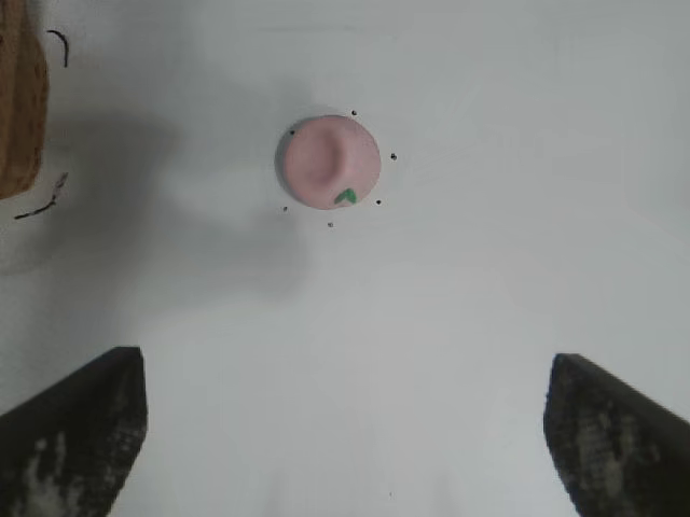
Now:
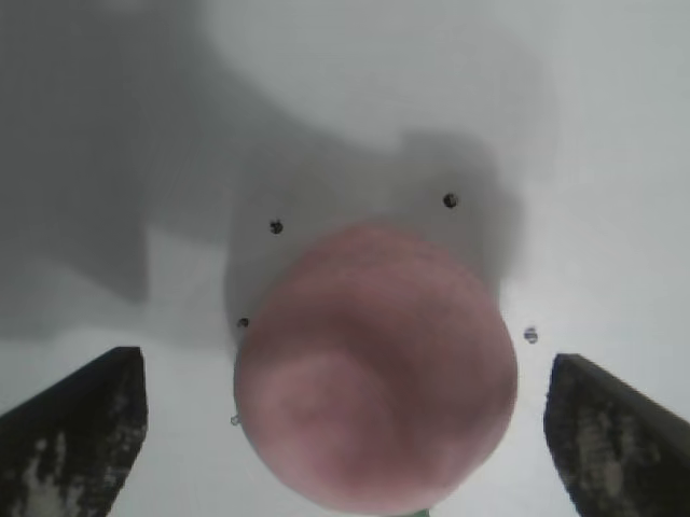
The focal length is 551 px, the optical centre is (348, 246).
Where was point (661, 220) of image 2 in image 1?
[437, 105]
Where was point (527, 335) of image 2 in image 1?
[393, 156]
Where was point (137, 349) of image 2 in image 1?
on the gripper
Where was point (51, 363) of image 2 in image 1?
[206, 192]
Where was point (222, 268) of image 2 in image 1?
[269, 147]
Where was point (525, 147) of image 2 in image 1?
[379, 87]
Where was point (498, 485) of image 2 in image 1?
[393, 220]
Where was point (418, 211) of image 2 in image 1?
[342, 115]
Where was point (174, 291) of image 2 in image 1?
[252, 158]
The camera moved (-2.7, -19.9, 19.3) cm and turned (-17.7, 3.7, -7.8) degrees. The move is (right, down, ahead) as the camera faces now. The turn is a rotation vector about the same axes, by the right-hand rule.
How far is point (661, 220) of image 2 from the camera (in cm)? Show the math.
In image 1: (437, 105)
Lens distortion: small
Without the rotation = (437, 105) rotated by (17.7, -3.7, 7.8) degrees = (444, -82)
Shift in y = -82 − 220 = -302 px
Pixels from centre = -82 − 246 = -328 px
Depth = (focal length × move down − pixels from centre × move ahead) ÷ shift = (551 × (-19.9) − (-328) × 19.3) ÷ (-302) = (-10964.9 − (-6330.4)) ÷ (-302) = -4634.5 ÷ (-302) = 15.3 cm
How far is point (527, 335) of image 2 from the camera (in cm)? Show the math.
In image 1: (393, 156)
Lens distortion: small
Without the rotation = (393, 156) rotated by (17.7, -3.7, 7.8) degrees = (385, -28)
Shift in y = -28 − 335 = -363 px
Pixels from centre = -28 − 246 = -274 px
Depth = (focal length × move down − pixels from centre × move ahead) ÷ shift = (551 × (-19.9) − (-274) × 19.3) ÷ (-363) = (-10964.9 − (-5288.2)) ÷ (-363) = -5676.7 ÷ (-363) = 15.6 cm
